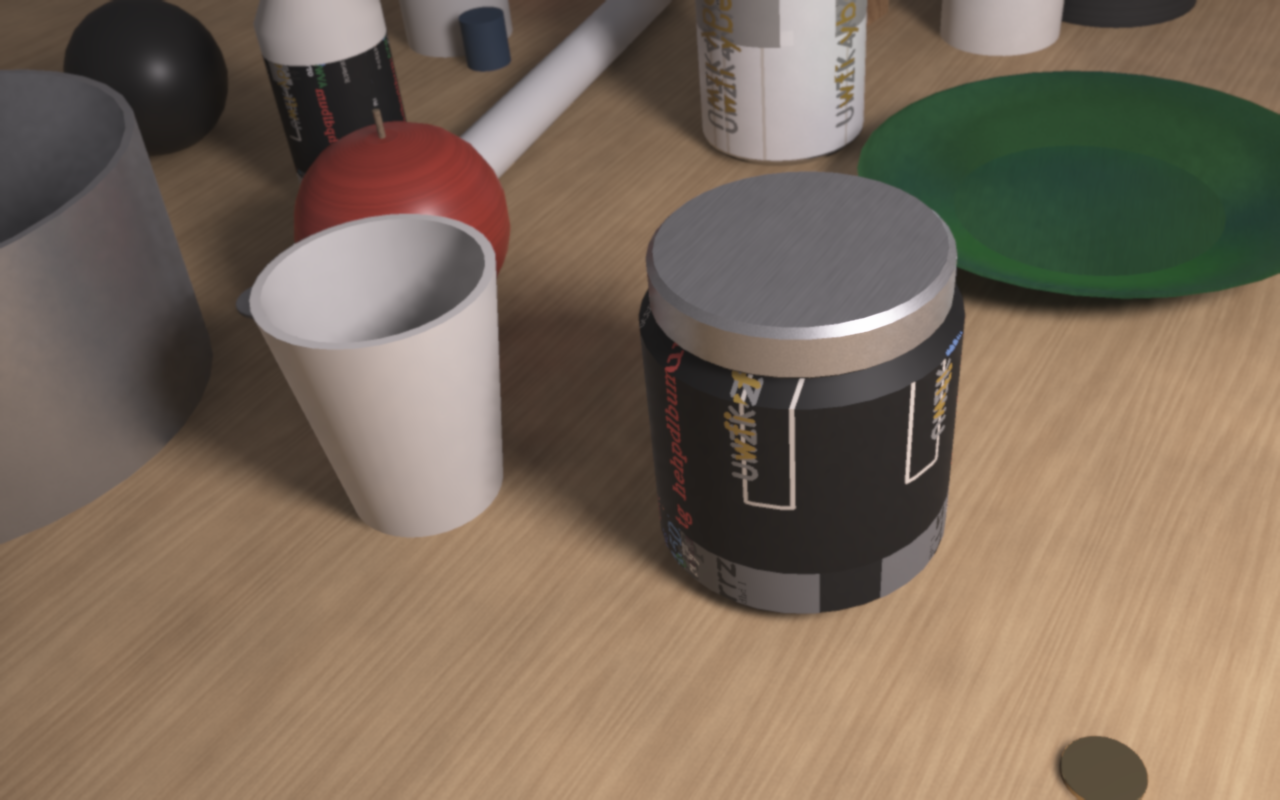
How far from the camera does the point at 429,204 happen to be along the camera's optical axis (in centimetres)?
42.3

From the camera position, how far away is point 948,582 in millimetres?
347

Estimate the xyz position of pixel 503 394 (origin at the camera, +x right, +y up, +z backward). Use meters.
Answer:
(-0.048, 0.002, -0.433)

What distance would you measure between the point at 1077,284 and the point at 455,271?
218 millimetres

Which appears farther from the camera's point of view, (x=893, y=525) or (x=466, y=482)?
(x=466, y=482)

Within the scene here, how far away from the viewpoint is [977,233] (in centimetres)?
48.1

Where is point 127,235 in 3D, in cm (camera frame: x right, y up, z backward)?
(-16.6, 5.3, -39.5)

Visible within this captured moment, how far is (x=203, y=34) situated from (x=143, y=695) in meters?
0.360

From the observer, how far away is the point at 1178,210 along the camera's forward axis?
48.1cm

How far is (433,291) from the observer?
38.5cm

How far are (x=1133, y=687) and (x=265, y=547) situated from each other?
10.04 inches

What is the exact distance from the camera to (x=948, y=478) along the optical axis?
1.110 feet

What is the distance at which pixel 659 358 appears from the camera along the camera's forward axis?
1.014ft

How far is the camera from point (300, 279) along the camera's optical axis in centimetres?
36.8

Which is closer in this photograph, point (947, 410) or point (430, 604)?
point (947, 410)

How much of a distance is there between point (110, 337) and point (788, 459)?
22.9 cm

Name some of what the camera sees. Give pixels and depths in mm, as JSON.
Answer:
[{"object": "cup", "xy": [399, 389], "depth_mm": 334}, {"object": "plate", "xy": [1093, 181], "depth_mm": 504}]

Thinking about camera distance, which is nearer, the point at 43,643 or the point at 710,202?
the point at 710,202
